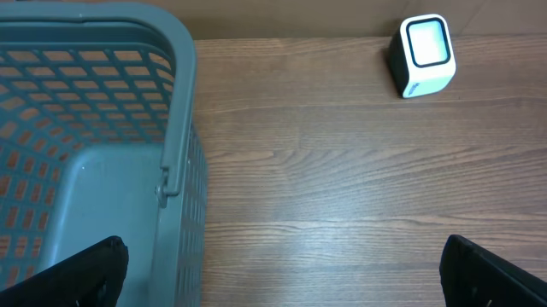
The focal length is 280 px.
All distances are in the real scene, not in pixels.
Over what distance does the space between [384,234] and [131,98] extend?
0.432 m

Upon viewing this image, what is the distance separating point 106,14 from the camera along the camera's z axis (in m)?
0.227

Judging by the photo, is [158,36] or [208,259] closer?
[158,36]

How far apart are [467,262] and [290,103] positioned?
1.530 ft

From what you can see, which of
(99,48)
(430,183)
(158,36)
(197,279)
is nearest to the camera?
(158,36)

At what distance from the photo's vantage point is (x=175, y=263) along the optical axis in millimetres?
180

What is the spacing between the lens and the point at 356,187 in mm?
474

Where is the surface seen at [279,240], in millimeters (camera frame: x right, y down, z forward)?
(6, 139, 445)

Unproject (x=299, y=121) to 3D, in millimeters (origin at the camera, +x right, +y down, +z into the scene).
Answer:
(45, -61, 516)

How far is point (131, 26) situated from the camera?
0.231 m

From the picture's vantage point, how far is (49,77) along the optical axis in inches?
11.84

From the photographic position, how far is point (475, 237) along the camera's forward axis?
448 mm

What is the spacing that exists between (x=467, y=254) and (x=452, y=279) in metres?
0.013

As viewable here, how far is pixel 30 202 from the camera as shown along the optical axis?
1.275ft

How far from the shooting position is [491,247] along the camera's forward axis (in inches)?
17.40

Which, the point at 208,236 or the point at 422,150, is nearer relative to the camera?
the point at 208,236

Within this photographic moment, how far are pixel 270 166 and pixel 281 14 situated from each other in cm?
30.0

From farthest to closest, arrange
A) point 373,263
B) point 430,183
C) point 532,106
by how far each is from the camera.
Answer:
point 532,106, point 430,183, point 373,263

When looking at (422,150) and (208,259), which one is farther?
(422,150)

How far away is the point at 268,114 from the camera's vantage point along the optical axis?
52.0cm

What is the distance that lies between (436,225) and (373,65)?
1.059 ft

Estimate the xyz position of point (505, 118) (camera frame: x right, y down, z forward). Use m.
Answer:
(0.436, -0.069, 0.520)

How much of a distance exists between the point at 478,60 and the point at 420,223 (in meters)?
0.370
